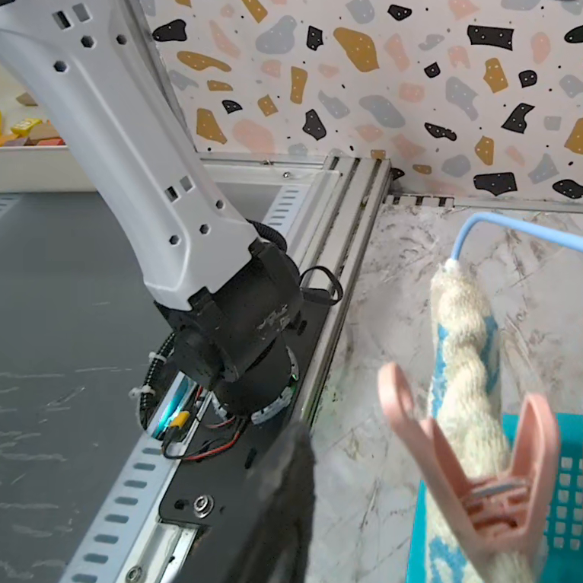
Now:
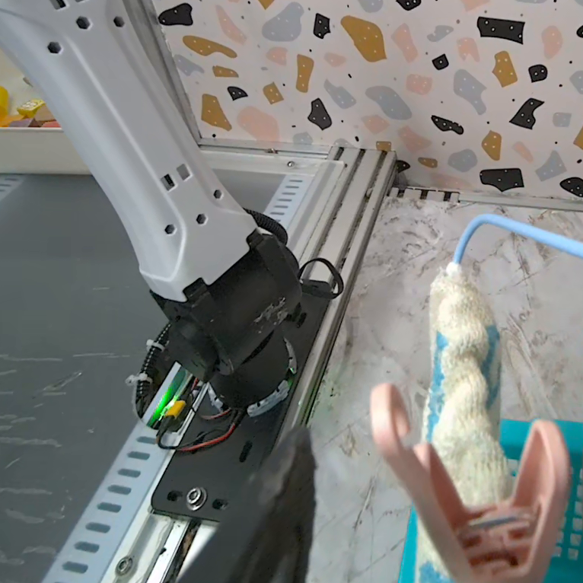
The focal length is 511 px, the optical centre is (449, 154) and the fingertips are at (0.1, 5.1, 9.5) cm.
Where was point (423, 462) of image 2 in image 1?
[427, 433]
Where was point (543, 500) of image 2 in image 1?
[537, 465]
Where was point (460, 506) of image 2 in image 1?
[464, 477]
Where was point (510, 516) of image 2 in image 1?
[509, 484]
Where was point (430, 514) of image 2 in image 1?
[435, 480]
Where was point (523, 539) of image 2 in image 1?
[521, 504]
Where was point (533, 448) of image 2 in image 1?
[525, 418]
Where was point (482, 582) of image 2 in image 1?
[486, 544]
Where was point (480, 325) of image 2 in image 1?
[478, 315]
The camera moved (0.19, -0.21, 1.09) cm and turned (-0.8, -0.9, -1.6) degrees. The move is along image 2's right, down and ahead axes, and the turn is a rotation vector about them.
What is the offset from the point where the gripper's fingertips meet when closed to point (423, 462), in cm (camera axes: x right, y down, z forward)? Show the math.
In image 1: (427, 433)
Lens distortion: small
Without the rotation = (427, 433) rotated by (0.8, 0.9, 1.6) degrees = (428, 423)
Shift in y = 423 - 462 = -39 px
Pixels from centre = 423 - 154 = 269 px
Depth = (focal length * move down - pixels from centre * move ahead) / shift = (511 * (-0.21) - 269 * 1.09) / (-39) = (-107.31 - 293.21) / (-39) = -400.52 / (-39) = 10.3 cm
Right of the camera: about -0.5 cm
Down from the camera: about 5.8 cm
From the fingertips = (right, down, depth) - fingertips = (-0.5, 5.8, 10.3) - (0.1, 5.1, 9.5) = (-0.6, 0.7, 0.8) cm
Between the fingers? yes
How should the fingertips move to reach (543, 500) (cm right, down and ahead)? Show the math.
In image 1: (537, 465)
Lens distortion: small
Without the rotation = (537, 465) rotated by (0.8, 0.9, 1.6) degrees = (536, 459)
Shift in y = 459 - 500 = -41 px
Pixels from centre = 459 - 154 = 305 px
Depth = (focal length * move down - pixels from centre * move ahead) / shift = (511 * (-0.21) - 305 * 1.09) / (-41) = (-107.31 - 332.45) / (-41) = -439.76 / (-41) = 10.7 cm
Right of the camera: about 2.0 cm
Down from the camera: about 6.7 cm
From the fingertips = (right, down, depth) - fingertips = (2.0, 6.7, 10.7) - (0.1, 5.1, 9.5) = (1.9, 1.6, 1.2) cm
Between the fingers? no
